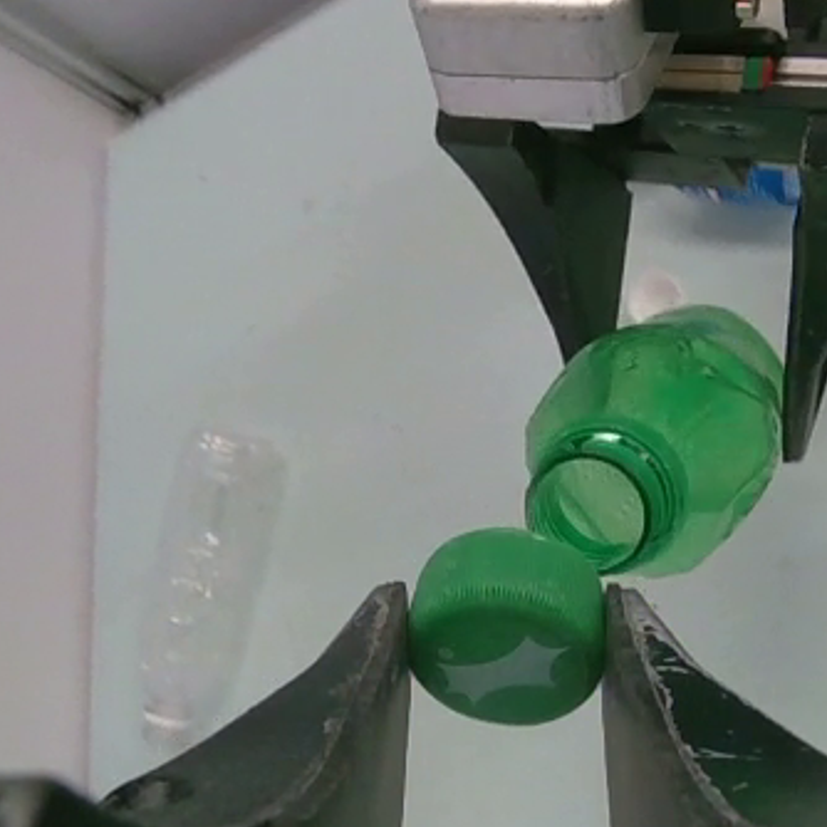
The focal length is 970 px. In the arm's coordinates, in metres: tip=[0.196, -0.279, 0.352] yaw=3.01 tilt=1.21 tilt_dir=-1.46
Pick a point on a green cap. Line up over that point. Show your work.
Green cap: pixel (506, 607)
Spot straight below the gripper: (511, 604)
Offset right in the picture ~ 0.007 m
Offset up in the picture ~ -0.002 m
Picture right, in the arm's axes = (cos(yaw), sin(yaw)) = (cos(3.01), sin(3.01)) = (-0.991, 0.131)
Picture up, in the arm's axes = (-sin(yaw), cos(yaw)) = (-0.131, -0.991)
Move = offset right * picture right + offset up * picture up = 0.007 * (-0.991, 0.131) + (-0.002) * (-0.131, -0.991) = (-0.007, 0.003) m
Goal = tip + move = (0.196, -0.279) + (-0.007, 0.003) = (0.189, -0.276) m
Length of the move = sqrt((-0.007)**2 + 0.003**2) = 0.008 m
Already lined up (within 0.02 m)? 0.008 < 0.02, so yes
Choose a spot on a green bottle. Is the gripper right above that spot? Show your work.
Green bottle: pixel (654, 432)
Spot straight below the gripper: (511, 604)
Offset right in the picture ~ 0.000 m
Offset up in the picture ~ 0.043 m
Picture right, in the arm's axes = (cos(yaw), sin(yaw)) = (cos(3.01), sin(3.01)) = (-0.991, 0.131)
Picture up, in the arm's axes = (-sin(yaw), cos(yaw)) = (-0.131, -0.991)
Move = offset right * picture right + offset up * picture up = 0.000 * (-0.991, 0.131) + 0.043 * (-0.131, -0.991) = (-0.006, -0.043) m
Goal = tip + move = (0.196, -0.279) + (-0.006, -0.043) = (0.190, -0.322) m
Length of the move = sqrt((-0.006)**2 + (-0.043)**2) = 0.043 m
Lined up (within 0.02 m)? 0.043 >= 0.02, so no
